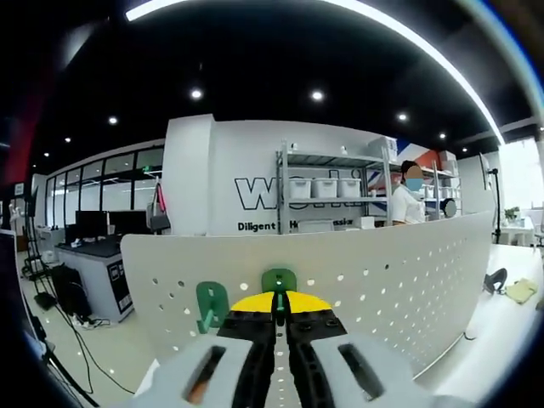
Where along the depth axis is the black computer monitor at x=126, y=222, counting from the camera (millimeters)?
2358 mm

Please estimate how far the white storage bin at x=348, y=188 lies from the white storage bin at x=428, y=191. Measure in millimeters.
1926 mm

